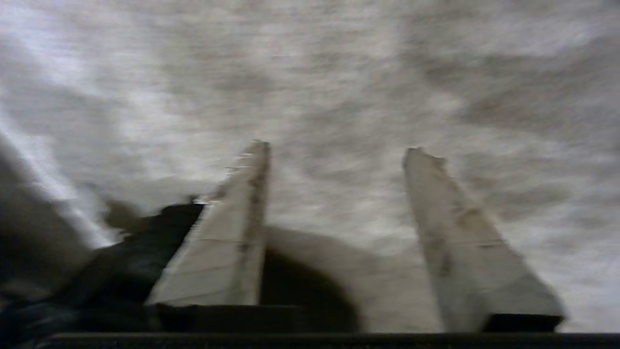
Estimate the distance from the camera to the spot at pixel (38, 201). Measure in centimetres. 54.7
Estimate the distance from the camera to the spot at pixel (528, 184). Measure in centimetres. 28.1
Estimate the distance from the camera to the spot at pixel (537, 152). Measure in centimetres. 25.8
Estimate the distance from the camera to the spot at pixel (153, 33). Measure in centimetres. 27.2
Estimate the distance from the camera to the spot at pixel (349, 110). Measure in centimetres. 27.6
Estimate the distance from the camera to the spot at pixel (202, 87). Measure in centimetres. 29.9
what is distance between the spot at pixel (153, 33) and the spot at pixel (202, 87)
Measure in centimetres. 6.0
